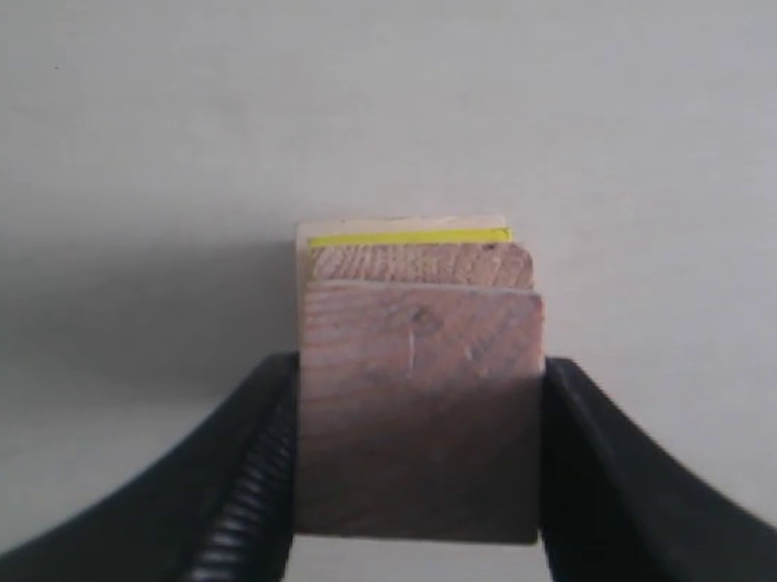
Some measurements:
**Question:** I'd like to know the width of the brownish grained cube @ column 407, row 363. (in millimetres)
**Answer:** Around 36 millimetres, I'd say.

